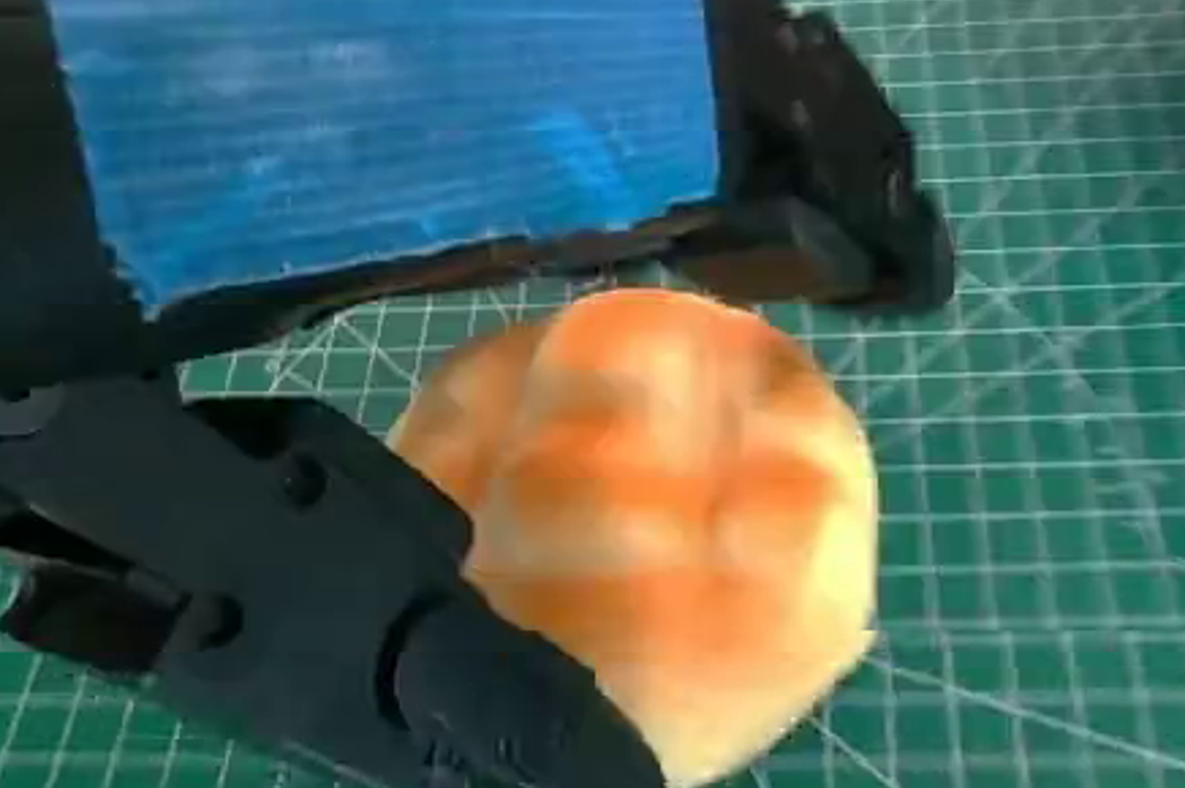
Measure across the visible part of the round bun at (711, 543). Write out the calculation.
True size: about 6.9 cm
Opposite edges: (507, 329), (841, 679)
Apparent size = sqrt((841 - 507)^2 + (679 - 329)^2) = 484 px
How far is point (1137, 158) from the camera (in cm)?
21.9
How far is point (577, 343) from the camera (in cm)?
14.7
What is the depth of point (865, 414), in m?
0.193
